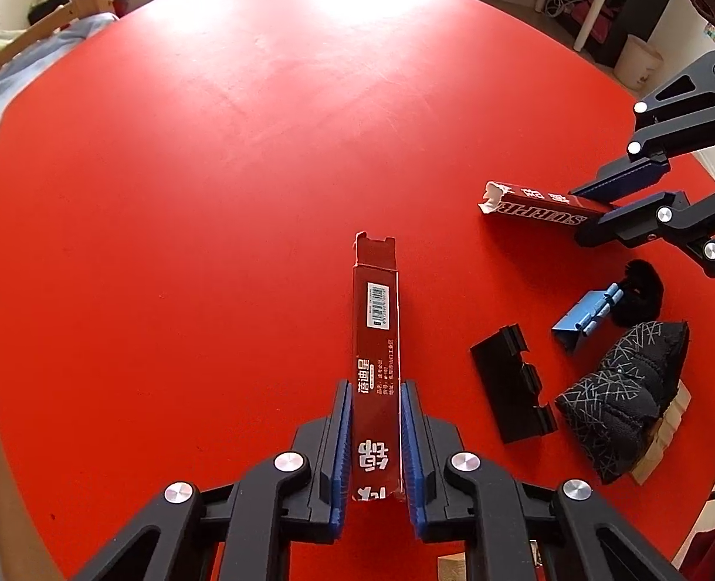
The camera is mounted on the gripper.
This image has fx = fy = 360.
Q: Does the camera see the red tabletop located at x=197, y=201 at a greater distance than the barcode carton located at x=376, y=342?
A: yes
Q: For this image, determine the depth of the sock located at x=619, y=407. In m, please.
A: ~0.09 metres
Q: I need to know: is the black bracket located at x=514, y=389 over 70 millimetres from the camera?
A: yes
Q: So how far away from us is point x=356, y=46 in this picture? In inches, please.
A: ~9 inches
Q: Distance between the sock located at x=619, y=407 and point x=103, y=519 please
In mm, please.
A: ~206 millimetres
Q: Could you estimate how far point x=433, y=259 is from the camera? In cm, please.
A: ~15 centimetres
